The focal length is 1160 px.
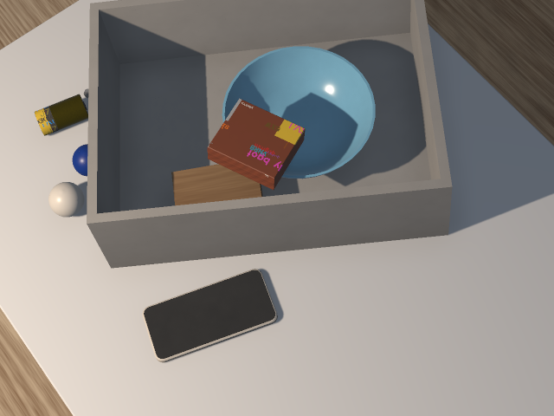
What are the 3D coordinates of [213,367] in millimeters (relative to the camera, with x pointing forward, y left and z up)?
(1306, 72, -180)

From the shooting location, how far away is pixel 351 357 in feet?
4.251

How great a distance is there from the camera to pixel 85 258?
138.4 centimetres

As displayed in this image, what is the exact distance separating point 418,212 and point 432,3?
27.34 inches

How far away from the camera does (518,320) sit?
4.254 ft

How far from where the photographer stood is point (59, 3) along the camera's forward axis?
2405 mm

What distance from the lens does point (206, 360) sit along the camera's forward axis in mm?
1311

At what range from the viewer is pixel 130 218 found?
4.154ft

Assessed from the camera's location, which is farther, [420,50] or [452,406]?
[420,50]

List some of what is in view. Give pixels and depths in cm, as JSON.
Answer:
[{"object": "battery", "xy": [61, 114], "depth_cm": 144.5}, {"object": "box", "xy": [256, 144], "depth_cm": 131.4}]

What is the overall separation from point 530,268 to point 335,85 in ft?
1.053

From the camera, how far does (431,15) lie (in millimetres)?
1924

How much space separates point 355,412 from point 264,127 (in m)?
0.336

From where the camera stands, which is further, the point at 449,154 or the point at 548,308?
the point at 449,154

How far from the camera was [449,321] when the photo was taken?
1.304 meters

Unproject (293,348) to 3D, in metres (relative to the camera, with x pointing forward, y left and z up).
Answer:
(1.307, -0.019, -0.159)

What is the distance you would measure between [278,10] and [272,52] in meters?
0.060

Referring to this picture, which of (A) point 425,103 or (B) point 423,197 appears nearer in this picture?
(B) point 423,197
